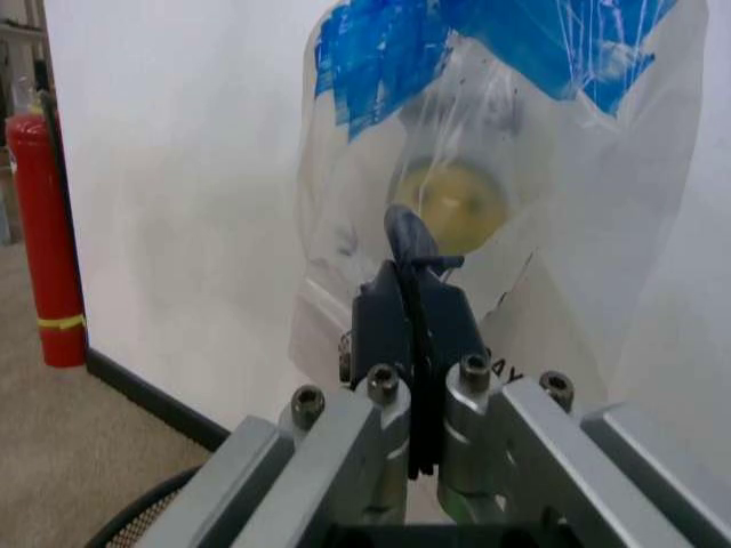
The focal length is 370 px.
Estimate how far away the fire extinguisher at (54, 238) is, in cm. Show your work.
Real size ≈ 9.5 cm
Edges: (26, 244), (71, 236)
Size in the image = √((71 - 26)² + (244 - 236)²) = 46 px
Distance from the camera = focal length · real size / size in the image = 370 · 9.5 / 46 = 76.4 cm
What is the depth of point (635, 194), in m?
0.347
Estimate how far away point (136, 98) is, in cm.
62.2
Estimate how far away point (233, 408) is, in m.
0.650
